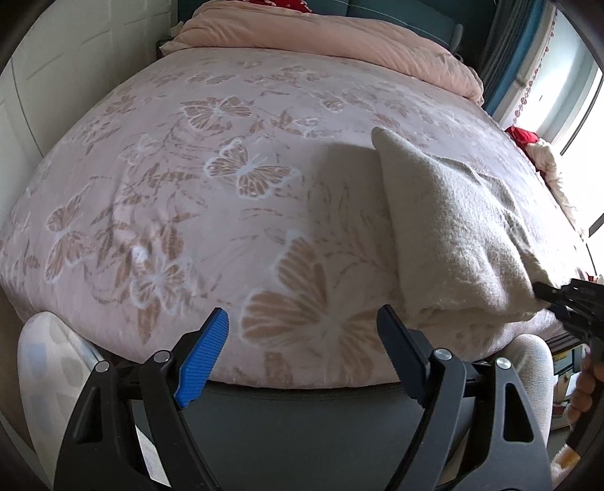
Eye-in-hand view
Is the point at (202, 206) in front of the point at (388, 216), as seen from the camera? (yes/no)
Yes
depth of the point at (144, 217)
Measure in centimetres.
19.6
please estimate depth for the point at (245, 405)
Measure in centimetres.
15.8
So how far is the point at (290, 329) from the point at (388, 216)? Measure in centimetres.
16.6
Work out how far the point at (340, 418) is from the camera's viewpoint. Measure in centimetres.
16.3
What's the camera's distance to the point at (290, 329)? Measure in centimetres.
17.5
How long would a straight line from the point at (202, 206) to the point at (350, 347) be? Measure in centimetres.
19.1
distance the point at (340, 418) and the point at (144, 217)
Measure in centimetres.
26.8
